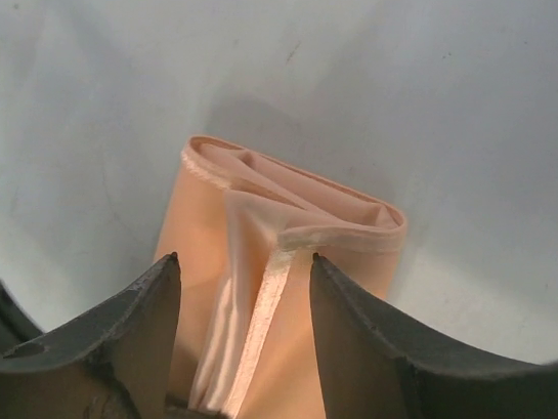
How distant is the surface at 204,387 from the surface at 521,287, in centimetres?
about 13.0 cm
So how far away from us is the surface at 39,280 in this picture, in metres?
about 0.248 m
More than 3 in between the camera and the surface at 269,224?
yes
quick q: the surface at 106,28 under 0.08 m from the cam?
no
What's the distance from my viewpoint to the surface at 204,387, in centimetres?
about 18.9 cm
